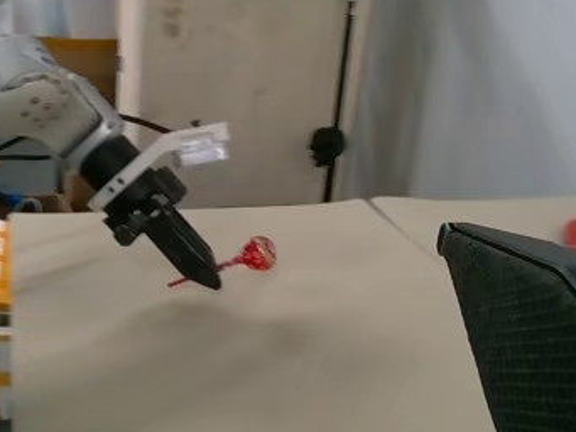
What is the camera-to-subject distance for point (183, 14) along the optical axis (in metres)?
0.941

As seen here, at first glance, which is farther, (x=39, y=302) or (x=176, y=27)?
(x=176, y=27)

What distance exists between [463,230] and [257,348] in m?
0.363

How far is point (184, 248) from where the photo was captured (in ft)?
1.586

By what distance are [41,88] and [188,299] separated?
0.189 m

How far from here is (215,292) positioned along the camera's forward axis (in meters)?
0.517

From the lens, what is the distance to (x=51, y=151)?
0.463 meters

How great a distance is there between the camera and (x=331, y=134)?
1.098 meters

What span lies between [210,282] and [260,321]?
0.154 feet

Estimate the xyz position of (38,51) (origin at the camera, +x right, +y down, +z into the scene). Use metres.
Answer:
(-0.176, -0.117, 0.450)

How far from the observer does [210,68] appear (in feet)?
3.221

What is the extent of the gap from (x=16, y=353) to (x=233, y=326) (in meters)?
0.151

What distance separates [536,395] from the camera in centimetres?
8.3

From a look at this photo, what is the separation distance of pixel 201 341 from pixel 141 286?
0.090 metres

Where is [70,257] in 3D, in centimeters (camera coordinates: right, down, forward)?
(-18.4, 3.5, 54.6)

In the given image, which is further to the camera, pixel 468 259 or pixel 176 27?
pixel 176 27

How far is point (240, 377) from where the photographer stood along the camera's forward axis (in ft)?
1.386

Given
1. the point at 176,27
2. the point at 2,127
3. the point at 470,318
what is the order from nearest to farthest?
the point at 470,318 < the point at 2,127 < the point at 176,27

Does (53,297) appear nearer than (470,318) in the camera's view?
No

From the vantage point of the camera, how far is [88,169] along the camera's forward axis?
0.469 m

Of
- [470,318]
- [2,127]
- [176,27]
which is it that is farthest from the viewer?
[176,27]

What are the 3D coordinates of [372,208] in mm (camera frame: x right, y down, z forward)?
(89, -9, 751)

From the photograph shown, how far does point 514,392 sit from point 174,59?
926 millimetres
